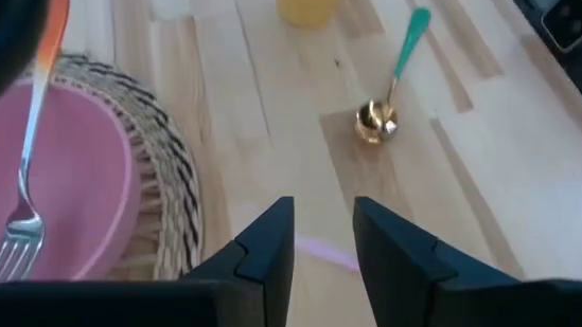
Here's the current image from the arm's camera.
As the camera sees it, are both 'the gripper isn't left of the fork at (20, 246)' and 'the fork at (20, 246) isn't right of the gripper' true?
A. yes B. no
A

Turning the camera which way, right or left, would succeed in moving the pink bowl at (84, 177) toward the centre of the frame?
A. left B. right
A

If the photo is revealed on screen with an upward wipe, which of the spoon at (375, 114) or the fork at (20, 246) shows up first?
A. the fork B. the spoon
A

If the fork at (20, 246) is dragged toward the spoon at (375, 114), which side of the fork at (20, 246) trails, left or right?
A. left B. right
A

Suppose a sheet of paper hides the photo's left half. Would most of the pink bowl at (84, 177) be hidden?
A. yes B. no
A

